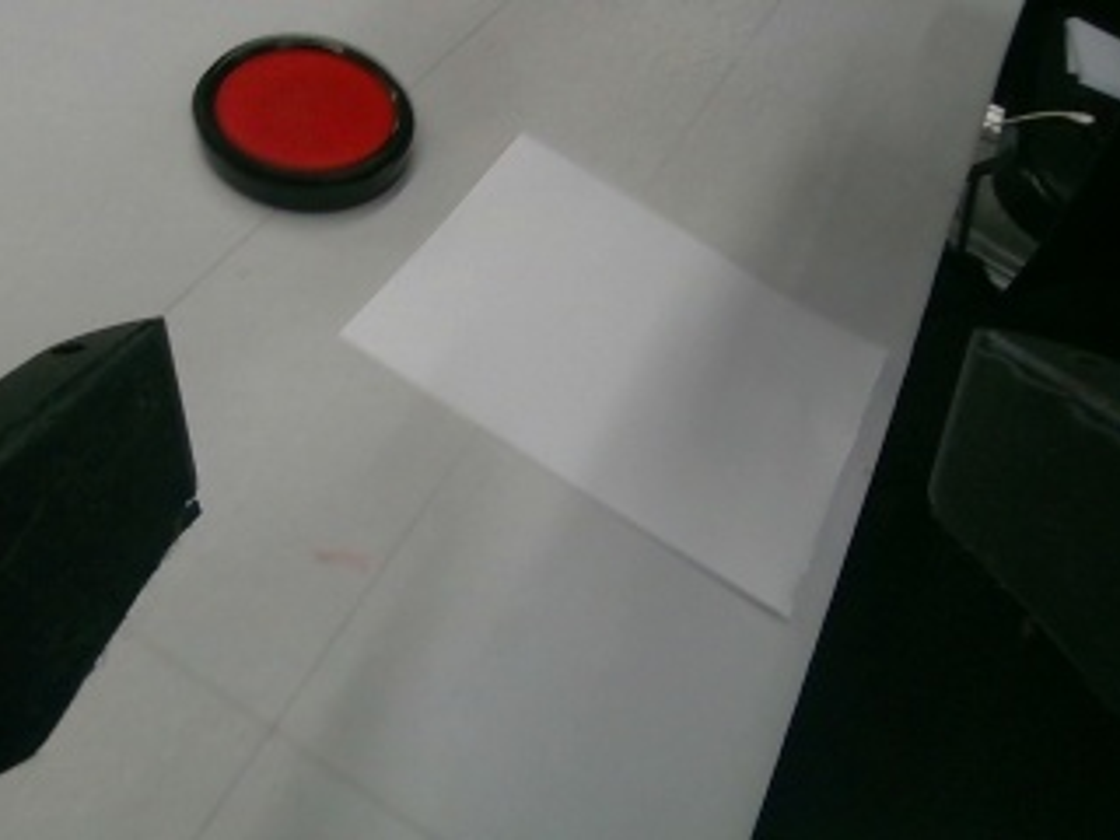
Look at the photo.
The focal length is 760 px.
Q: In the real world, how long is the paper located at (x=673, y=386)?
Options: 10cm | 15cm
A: 15cm
